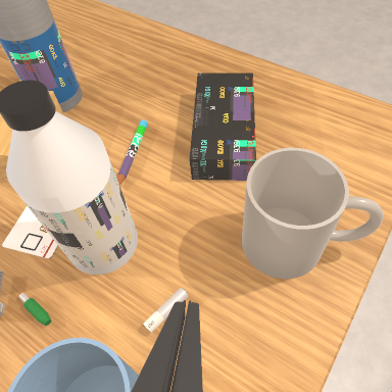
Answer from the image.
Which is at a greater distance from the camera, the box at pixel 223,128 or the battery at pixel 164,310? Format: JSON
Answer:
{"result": "box"}
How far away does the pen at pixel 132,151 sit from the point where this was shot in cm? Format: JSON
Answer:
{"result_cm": 42.3}
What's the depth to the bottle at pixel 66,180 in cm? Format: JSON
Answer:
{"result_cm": 24.5}
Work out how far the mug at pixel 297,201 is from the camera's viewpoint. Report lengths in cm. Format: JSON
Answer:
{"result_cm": 35.8}
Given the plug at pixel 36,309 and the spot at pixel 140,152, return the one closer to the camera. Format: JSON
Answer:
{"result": "plug at pixel 36,309"}
